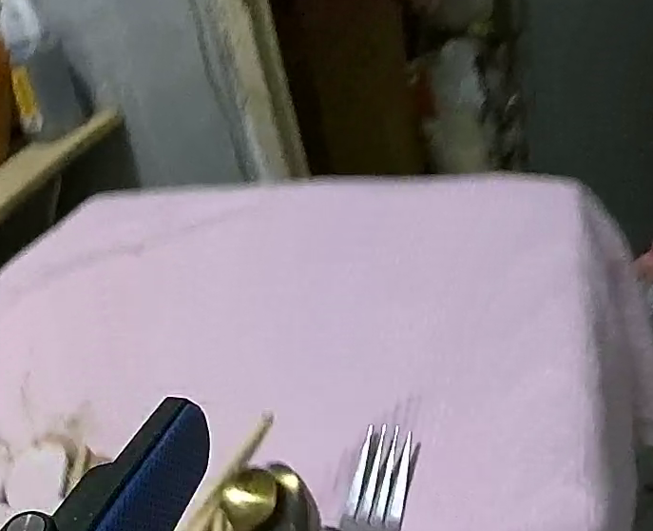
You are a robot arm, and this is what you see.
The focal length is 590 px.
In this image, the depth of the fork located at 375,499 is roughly 23.1 centimeters.
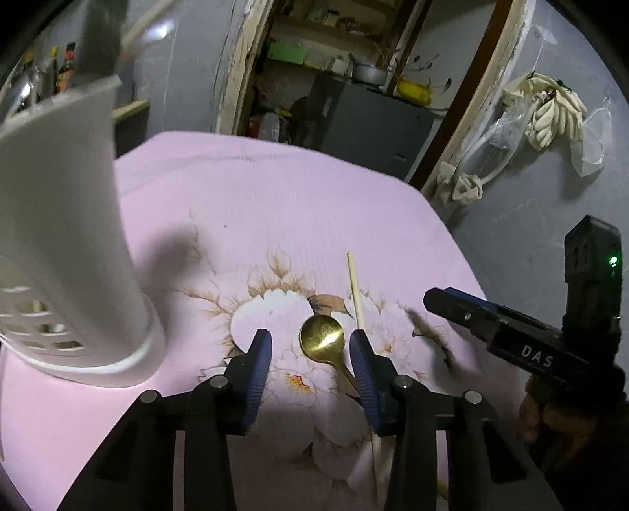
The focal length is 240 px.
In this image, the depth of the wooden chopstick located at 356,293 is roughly 17.9 centimeters.
